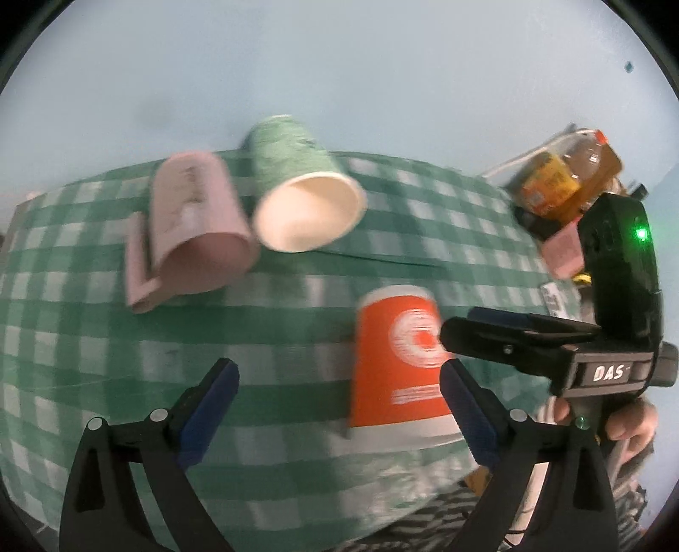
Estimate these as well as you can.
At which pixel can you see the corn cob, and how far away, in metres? corn cob not found
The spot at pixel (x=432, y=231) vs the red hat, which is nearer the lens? not visible
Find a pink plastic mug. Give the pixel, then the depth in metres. (x=191, y=229), 0.132 meters
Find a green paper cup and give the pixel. (x=297, y=195)
